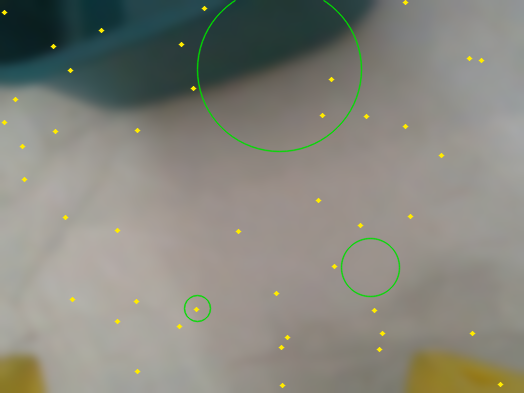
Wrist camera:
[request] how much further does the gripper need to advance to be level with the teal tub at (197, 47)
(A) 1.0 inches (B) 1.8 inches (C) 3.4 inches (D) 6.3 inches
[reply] (C)
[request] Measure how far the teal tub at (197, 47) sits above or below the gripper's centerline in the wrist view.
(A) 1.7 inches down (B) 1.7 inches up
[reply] (B)
